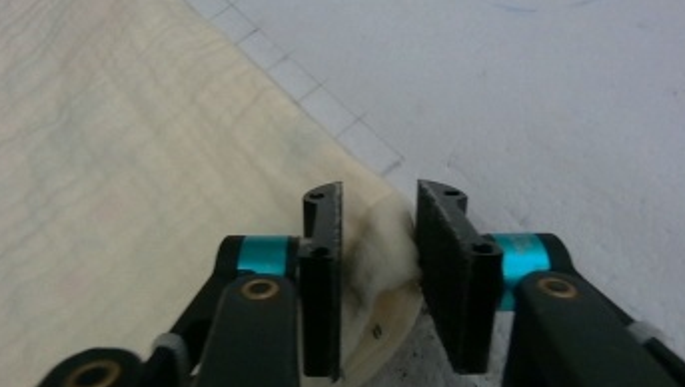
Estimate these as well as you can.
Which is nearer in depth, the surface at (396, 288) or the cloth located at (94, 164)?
the surface at (396, 288)

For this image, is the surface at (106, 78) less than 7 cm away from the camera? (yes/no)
no

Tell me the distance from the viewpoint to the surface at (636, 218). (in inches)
roughly 4.1 in

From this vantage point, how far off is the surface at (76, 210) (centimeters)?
roughly 13.6 cm

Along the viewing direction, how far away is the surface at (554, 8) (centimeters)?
roughly 13.8 cm

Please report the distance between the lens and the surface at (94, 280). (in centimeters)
roughly 12.3 cm

